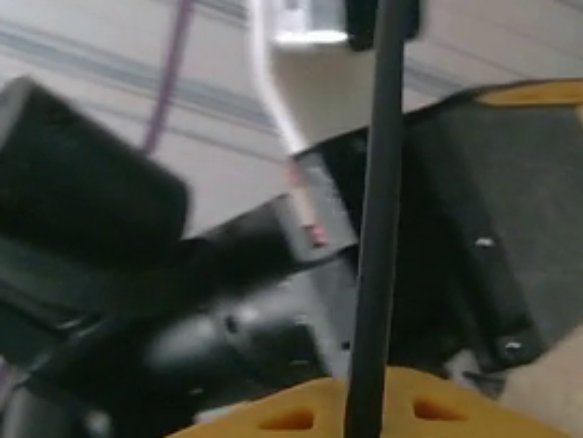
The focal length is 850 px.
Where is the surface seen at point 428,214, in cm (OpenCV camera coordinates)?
(3.2, -0.1, 19.9)

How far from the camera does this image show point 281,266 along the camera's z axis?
0.230 meters

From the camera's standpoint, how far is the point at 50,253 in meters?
0.227

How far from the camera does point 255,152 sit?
0.703m

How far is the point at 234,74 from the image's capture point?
678 millimetres

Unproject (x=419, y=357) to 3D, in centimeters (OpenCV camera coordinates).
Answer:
(3.0, 3.2, 20.3)

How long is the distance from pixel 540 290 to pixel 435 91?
1.822 feet

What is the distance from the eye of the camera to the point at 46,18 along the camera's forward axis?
632 millimetres

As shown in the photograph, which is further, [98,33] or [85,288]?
[98,33]

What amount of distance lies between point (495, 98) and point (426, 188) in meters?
0.027

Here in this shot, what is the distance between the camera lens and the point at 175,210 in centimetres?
24.5

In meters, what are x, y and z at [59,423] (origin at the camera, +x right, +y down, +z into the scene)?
(-0.071, 0.062, 0.280)

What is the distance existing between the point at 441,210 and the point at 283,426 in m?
0.122

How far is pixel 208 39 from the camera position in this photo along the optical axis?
0.664 metres

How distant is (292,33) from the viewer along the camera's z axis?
8.06 inches

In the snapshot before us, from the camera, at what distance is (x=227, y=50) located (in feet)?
2.200

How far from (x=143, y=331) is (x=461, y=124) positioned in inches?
4.79

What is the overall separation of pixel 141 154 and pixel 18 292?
0.049 meters

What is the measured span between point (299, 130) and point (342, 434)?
0.465 ft
